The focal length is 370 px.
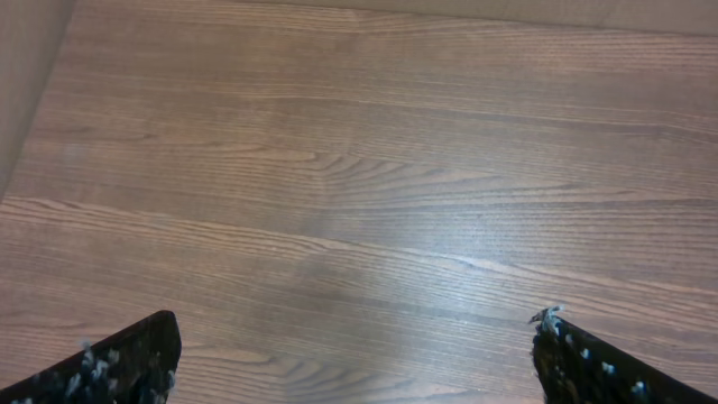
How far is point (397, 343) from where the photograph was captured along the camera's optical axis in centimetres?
46.9

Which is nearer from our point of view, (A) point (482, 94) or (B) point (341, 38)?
(A) point (482, 94)

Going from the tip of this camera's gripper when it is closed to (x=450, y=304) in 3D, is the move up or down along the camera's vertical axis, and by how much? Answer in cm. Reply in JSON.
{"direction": "down", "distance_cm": 9.9}

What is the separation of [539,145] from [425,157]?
162 mm

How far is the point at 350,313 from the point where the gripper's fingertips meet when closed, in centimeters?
40.2

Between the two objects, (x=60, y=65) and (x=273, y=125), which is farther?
(x=60, y=65)

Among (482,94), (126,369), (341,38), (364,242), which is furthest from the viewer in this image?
(341,38)

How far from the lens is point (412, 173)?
52.1cm

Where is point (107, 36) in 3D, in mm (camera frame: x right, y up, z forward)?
(-432, 284, 615)

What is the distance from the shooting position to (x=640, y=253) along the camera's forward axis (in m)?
0.47

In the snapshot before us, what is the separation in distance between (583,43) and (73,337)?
0.86 meters

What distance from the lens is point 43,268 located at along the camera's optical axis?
20.69 inches

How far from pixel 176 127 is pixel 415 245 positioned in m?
0.41

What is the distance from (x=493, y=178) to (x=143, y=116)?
1.786 feet

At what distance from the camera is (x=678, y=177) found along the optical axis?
1.622 ft

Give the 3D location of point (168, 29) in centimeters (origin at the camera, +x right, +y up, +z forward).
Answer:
(-32.3, 29.2, 61.0)

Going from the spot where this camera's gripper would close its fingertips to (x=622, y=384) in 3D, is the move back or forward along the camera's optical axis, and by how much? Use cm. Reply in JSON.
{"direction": "back", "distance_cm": 3.1}

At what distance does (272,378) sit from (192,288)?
0.538 ft

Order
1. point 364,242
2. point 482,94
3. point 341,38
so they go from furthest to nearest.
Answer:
point 341,38, point 482,94, point 364,242

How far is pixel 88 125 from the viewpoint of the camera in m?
0.58

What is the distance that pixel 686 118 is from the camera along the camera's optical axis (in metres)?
0.51

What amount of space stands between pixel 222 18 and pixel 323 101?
0.24 m

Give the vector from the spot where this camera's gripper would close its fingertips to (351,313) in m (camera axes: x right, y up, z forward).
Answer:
(-0.010, -0.112, 0.386)

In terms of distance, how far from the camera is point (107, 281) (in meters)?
0.52

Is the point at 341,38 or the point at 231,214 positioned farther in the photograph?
the point at 341,38

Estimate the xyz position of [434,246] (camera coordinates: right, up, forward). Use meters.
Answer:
(0.101, -0.059, 0.495)

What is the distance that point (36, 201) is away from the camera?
552 mm
